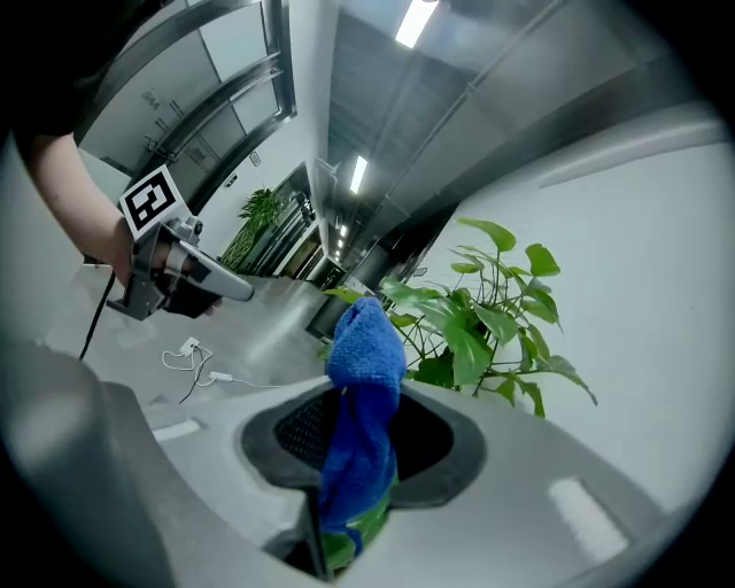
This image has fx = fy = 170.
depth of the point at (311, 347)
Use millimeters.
~3129 millimeters
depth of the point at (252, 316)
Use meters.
~2.459 meters
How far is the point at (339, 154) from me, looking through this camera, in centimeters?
~301.2 centimeters
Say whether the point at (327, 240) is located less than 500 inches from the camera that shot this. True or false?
True
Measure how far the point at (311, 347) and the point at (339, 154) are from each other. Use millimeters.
~3947 millimeters
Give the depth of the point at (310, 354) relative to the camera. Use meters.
~2.842 meters
